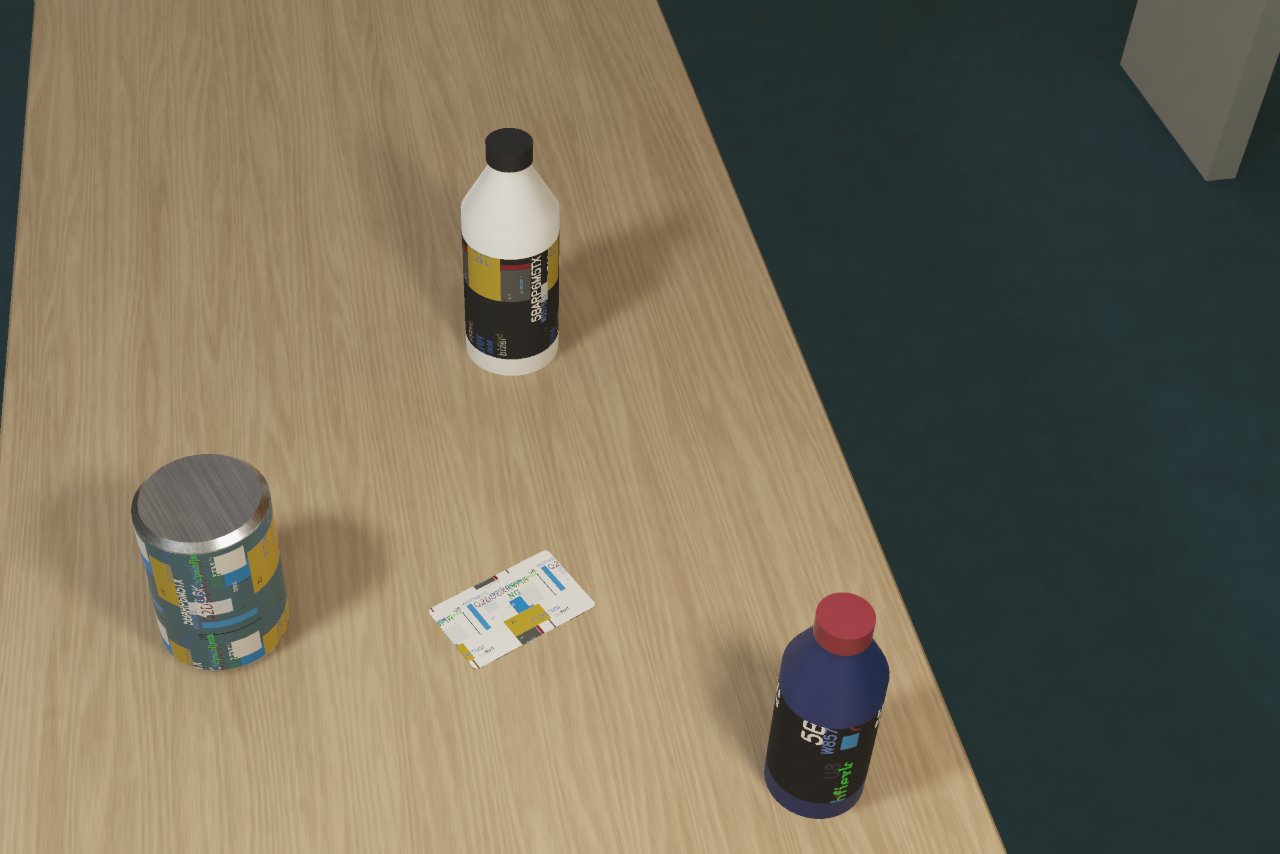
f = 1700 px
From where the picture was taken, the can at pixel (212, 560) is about 35.6 inches away.
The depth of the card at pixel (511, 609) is 39.9 inches.
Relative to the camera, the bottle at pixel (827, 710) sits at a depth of 33.5 inches.
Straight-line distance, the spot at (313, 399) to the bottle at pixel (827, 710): 17.8 inches.
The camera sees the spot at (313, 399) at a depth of 44.7 inches.
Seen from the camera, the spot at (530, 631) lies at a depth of 39.5 inches.
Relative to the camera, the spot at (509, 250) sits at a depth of 42.7 inches.
